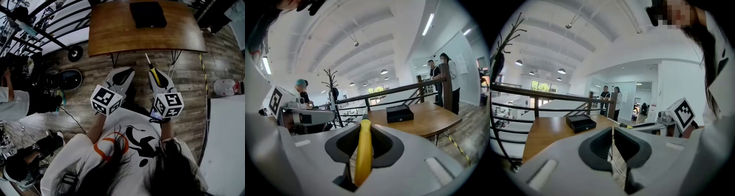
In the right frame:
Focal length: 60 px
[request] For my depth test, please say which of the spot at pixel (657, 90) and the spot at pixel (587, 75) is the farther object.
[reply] the spot at pixel (587, 75)
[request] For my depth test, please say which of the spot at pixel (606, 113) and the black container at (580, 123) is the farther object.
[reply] the spot at pixel (606, 113)
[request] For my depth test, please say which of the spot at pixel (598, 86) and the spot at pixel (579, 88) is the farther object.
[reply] the spot at pixel (598, 86)
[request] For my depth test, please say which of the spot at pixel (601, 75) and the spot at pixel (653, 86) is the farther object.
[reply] the spot at pixel (601, 75)
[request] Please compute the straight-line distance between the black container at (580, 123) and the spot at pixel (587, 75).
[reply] 303 cm
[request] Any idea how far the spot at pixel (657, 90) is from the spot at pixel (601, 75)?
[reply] 370 cm
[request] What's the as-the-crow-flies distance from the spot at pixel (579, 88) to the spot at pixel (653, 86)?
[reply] 443 cm
